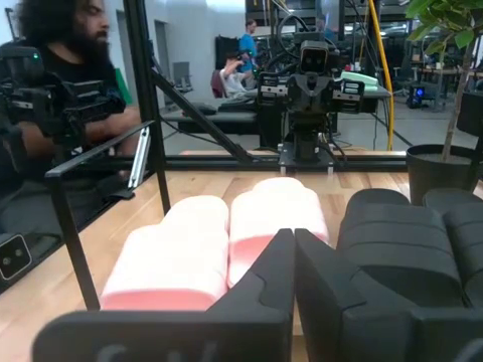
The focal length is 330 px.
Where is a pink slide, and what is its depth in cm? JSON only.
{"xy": [171, 266], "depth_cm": 25.3}
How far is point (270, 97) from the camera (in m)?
0.576
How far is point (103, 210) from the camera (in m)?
0.586
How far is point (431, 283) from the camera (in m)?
0.258
